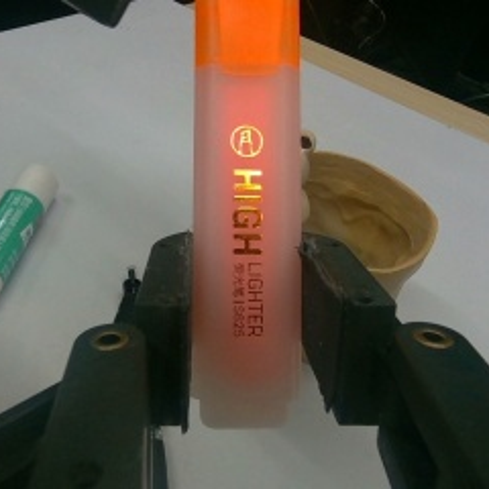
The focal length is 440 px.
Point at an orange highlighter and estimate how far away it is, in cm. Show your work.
Pixel: (245, 318)
Opposite edges: (194, 213), (298, 213)
Span in pixels = 298 - 194 = 104 px
Physical span ≈ 2.0 cm
Depth = focal length · physical span / span in pixels = 440 · 2.0 / 104 = 8.5 cm
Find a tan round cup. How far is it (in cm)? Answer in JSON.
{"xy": [371, 212], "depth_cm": 21.5}
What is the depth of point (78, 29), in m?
0.479
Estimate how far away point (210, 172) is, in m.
0.083
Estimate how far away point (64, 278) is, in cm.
24.6
